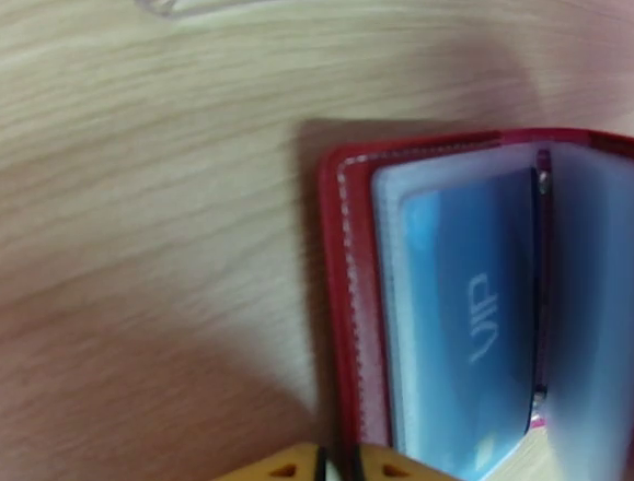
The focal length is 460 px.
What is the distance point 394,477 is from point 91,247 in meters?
0.065

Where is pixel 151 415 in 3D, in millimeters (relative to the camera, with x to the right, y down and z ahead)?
(-30, 31, 74)

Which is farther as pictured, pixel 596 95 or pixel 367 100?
pixel 596 95

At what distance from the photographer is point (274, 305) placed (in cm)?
8.5

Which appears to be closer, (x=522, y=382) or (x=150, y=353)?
(x=150, y=353)

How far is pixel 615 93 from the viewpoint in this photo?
162 mm

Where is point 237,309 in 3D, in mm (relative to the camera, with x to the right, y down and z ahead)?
(-14, 12, 81)

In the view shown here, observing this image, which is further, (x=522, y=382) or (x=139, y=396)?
(x=522, y=382)

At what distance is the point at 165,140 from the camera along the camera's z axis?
0.071m

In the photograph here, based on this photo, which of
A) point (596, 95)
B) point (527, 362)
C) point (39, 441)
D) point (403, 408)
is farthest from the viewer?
point (596, 95)

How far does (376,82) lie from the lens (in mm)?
91

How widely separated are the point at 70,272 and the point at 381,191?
2.13 inches

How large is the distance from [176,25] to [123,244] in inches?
1.46

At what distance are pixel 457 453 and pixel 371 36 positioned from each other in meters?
0.099

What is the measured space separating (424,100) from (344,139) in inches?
0.97

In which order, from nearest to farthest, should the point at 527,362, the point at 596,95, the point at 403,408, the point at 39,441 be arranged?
the point at 39,441 → the point at 403,408 → the point at 527,362 → the point at 596,95

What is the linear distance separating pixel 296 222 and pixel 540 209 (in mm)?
64

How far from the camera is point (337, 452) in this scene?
9.8 centimetres

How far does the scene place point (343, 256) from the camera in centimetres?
8.2

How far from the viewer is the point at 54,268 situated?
63 millimetres

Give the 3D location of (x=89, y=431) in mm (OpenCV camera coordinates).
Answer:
(-40, 33, 68)

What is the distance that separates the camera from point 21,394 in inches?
2.39

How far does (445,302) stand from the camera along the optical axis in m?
0.091
